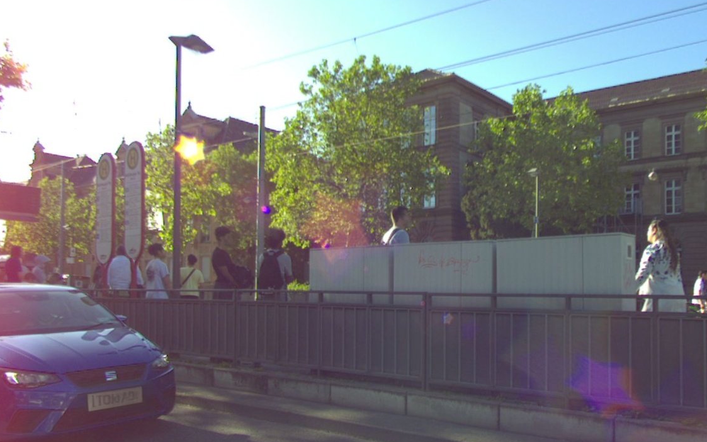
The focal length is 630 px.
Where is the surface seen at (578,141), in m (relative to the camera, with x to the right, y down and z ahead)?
(10.44, -3.57, 29.00)

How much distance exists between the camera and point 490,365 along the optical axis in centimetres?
552

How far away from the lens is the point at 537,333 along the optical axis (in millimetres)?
5256

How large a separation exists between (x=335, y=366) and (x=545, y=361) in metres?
2.38

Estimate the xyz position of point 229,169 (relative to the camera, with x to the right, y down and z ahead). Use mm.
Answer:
(-10108, -4031, 52797)

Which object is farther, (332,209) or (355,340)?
(332,209)

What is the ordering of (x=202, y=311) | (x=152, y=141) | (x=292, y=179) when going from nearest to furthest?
(x=202, y=311)
(x=152, y=141)
(x=292, y=179)

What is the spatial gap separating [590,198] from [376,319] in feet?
74.5

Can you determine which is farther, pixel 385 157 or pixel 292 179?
pixel 385 157

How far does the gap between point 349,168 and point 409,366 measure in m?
28.6

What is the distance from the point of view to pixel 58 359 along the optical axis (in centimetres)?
584

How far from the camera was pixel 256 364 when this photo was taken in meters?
7.73

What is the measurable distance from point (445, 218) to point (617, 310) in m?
40.1

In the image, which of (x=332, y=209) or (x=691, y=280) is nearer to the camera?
(x=691, y=280)

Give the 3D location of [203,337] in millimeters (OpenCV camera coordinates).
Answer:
(-1953, 1476, 8187)

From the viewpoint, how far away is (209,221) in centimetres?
5477

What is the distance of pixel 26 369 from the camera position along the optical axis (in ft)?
18.4

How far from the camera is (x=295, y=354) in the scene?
7065mm

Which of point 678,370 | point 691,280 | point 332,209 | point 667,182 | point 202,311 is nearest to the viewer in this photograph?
point 678,370

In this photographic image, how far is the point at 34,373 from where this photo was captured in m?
5.58

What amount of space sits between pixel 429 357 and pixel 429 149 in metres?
41.2

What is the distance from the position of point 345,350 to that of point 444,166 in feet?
129

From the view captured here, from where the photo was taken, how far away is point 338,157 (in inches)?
1436
